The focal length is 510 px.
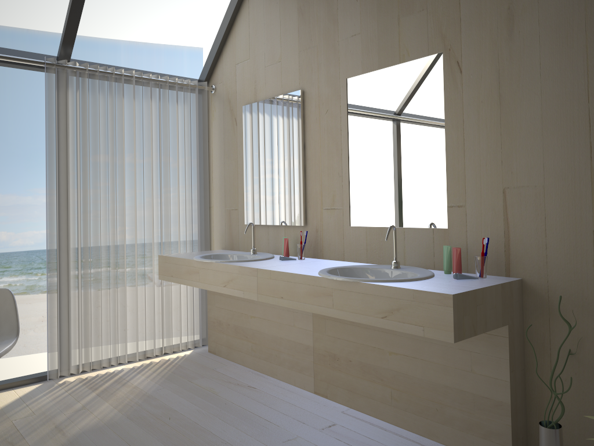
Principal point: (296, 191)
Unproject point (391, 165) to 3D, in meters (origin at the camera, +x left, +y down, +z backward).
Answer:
(-0.51, -0.14, -2.76)

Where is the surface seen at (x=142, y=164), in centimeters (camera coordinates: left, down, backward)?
(112, -20, -371)

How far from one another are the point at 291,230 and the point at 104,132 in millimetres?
1471

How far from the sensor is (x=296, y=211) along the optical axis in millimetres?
3318

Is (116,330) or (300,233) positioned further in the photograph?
(116,330)

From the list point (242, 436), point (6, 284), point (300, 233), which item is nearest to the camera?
point (242, 436)

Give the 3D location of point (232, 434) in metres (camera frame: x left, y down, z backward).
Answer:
(0.31, 1.18, -2.51)

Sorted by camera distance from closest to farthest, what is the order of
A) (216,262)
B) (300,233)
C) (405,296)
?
1. (405,296)
2. (216,262)
3. (300,233)

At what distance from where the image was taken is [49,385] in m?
3.27

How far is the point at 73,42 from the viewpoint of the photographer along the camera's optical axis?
343cm

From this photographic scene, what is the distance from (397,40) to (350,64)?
1.14 ft

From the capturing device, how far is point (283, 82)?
346cm

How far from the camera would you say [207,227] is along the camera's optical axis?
13.3ft

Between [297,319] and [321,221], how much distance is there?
614mm

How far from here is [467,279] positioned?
220 centimetres

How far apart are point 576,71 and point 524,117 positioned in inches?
10.3

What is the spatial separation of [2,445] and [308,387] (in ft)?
5.22

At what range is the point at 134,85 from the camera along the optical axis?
3677 millimetres

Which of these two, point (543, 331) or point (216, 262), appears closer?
point (543, 331)

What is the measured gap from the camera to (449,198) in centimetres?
248

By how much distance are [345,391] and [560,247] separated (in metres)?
1.40

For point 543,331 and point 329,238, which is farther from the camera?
point 329,238

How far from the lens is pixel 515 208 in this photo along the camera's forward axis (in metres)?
2.23
